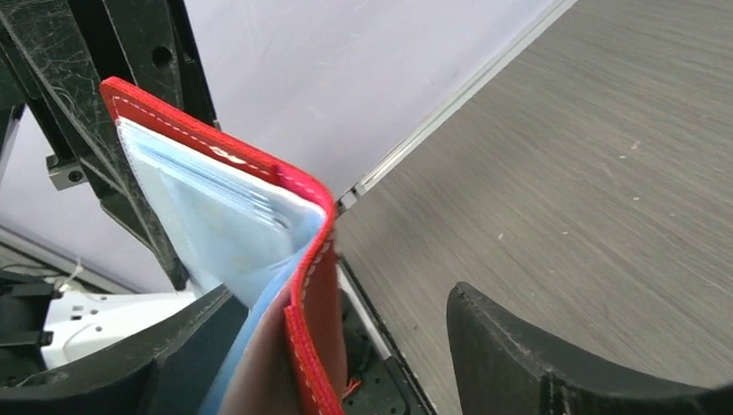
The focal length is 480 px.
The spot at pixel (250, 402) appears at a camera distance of 9.5 cm.
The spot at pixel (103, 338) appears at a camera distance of 39.0 cm.
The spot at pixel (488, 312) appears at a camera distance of 11.2 cm.
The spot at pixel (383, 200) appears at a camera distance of 68.3 cm.
